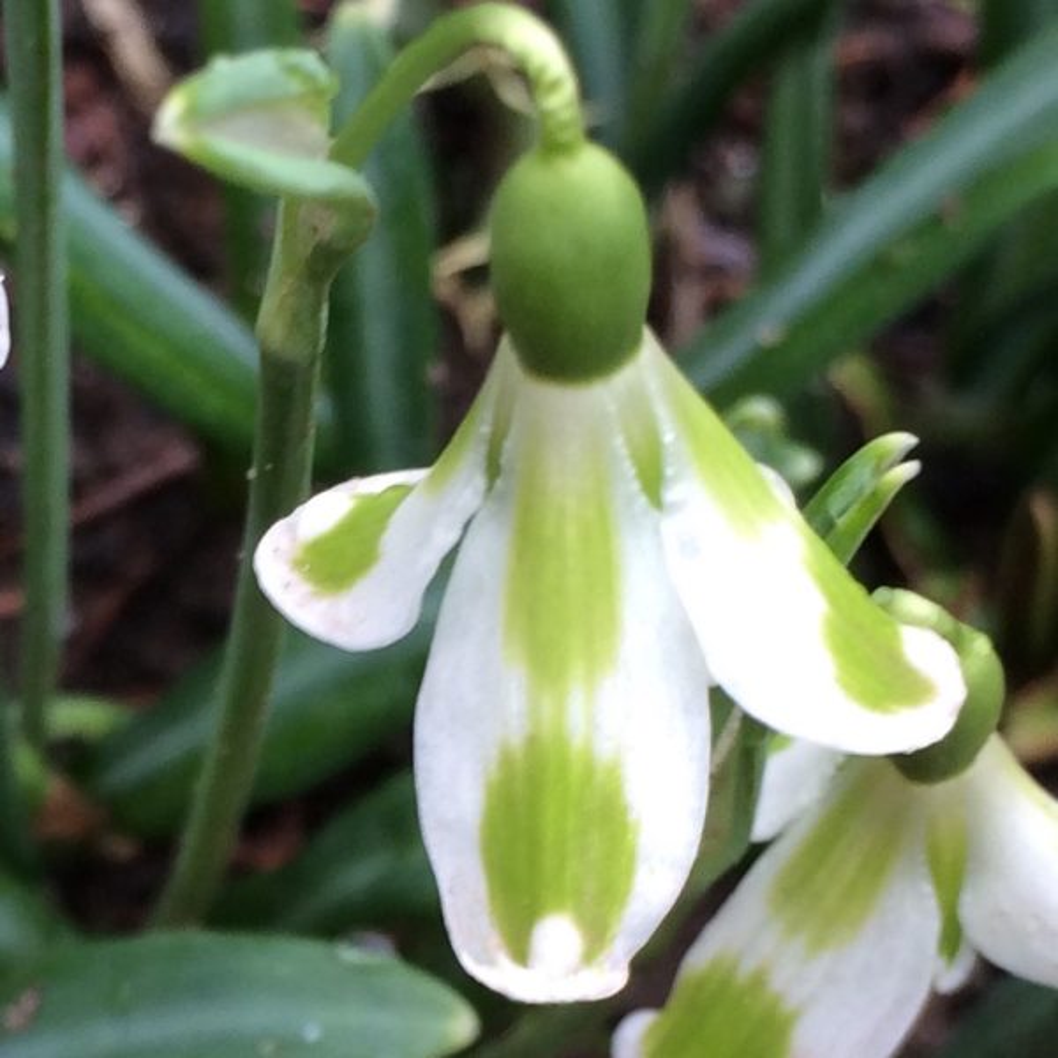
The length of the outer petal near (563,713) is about 24 millimetres.
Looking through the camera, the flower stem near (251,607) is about 124 millimetres away.
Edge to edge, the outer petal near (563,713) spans 11 millimetres.
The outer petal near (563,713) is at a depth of 102 millimetres.
